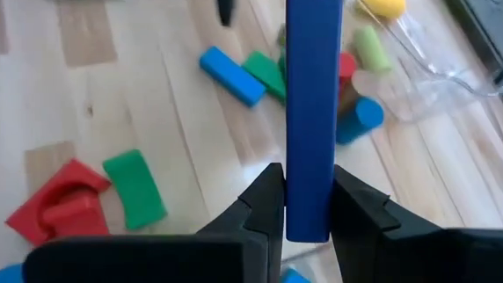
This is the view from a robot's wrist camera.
Which side of the short blue block at (227,72), right or left from the camera's view, is nearer to the yellow cylinder at (385,3) for a hand to reach in?
Right
To put the yellow cylinder at (385,3) on the opposite side of the short blue block at (227,72) in the camera's view, should it be moved left or right?
Left
